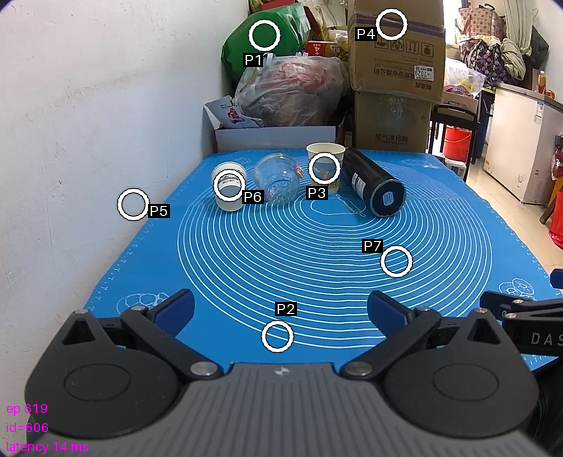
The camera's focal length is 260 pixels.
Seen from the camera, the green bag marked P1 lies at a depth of 69 cm.
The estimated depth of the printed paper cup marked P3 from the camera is 44 cm.
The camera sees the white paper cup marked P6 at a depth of 41 cm.
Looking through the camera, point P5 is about 42 cm away.
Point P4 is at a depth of 47 cm.
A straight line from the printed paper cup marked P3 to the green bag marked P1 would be 60 cm long.
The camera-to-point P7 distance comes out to 32 cm.
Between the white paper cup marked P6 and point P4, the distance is 58 cm.
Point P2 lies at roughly 24 cm from the camera.
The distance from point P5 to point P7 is 43 cm.
